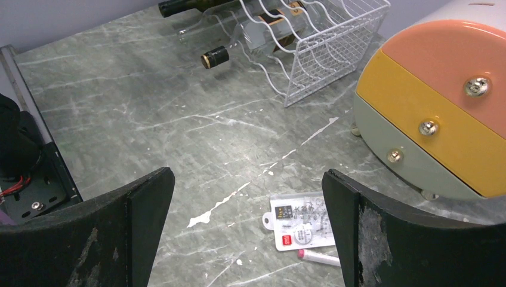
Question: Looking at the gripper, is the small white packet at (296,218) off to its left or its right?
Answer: right

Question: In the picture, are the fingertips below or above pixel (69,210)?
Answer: above

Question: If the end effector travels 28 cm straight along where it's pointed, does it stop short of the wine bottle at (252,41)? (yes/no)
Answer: yes

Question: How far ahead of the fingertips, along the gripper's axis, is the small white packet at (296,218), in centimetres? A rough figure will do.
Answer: roughly 8 cm

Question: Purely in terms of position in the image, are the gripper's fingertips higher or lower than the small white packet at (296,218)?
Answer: higher

